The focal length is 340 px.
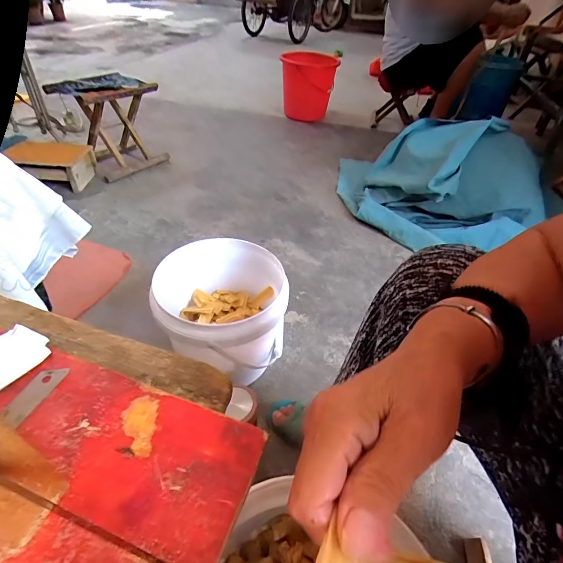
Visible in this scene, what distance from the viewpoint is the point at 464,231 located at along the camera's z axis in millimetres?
1076

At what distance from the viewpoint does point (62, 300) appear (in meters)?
0.883

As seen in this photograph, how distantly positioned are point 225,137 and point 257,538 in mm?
1374

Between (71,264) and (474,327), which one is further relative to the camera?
(71,264)

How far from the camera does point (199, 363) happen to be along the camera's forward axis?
261 millimetres

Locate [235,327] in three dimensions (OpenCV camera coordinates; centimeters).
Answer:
(-7.7, 7.6, 57.1)

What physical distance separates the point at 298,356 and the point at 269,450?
0.733 ft

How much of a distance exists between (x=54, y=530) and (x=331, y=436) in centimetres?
14.9

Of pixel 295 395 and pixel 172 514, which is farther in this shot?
pixel 295 395

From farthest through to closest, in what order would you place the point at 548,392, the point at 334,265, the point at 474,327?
the point at 334,265, the point at 548,392, the point at 474,327

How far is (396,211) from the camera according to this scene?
3.948 feet

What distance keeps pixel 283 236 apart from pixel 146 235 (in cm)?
43.2

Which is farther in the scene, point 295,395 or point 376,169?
point 376,169

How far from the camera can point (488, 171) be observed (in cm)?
117.0

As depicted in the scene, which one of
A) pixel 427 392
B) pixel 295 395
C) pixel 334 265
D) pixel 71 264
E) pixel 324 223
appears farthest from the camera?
pixel 324 223

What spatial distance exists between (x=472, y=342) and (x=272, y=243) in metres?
0.929

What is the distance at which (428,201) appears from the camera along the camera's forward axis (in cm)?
116.9

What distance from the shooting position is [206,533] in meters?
0.175

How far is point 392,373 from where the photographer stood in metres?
0.172

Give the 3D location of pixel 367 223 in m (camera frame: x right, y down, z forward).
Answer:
(0.305, -0.205, 1.222)

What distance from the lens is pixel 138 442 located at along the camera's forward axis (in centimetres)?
20.7

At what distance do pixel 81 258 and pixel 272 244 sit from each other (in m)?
0.544

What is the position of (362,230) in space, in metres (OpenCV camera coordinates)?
(0.280, -0.177, 1.197)
